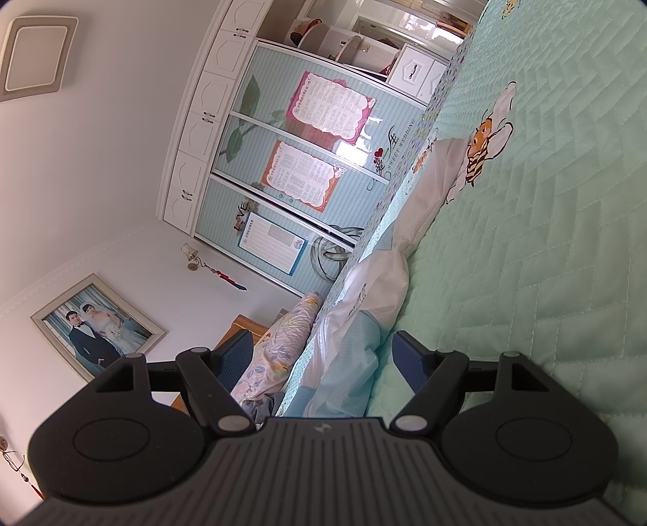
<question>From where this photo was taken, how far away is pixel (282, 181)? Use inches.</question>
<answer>105.2 in.</answer>
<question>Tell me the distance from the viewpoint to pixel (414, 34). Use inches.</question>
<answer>92.0 in.</answer>
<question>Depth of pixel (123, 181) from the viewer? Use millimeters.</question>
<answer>2281 mm.</answer>
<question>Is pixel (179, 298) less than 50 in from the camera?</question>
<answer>No.</answer>
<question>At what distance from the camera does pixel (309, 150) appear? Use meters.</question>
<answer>2.484 m.</answer>
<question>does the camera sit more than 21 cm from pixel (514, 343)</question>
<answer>No.</answer>
